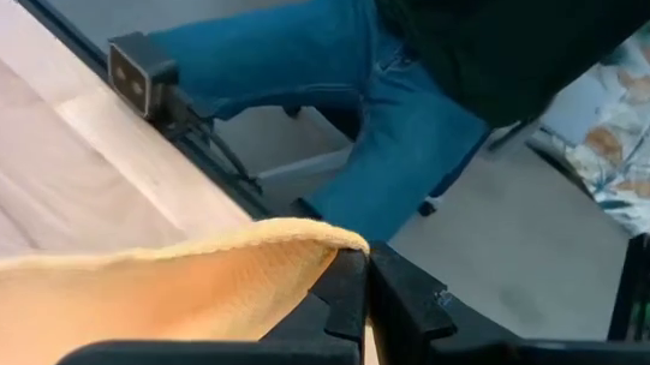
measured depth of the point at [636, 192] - 174.6 cm
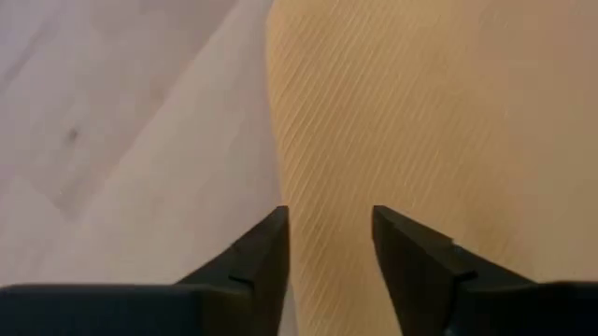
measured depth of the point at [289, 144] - 14.7 cm
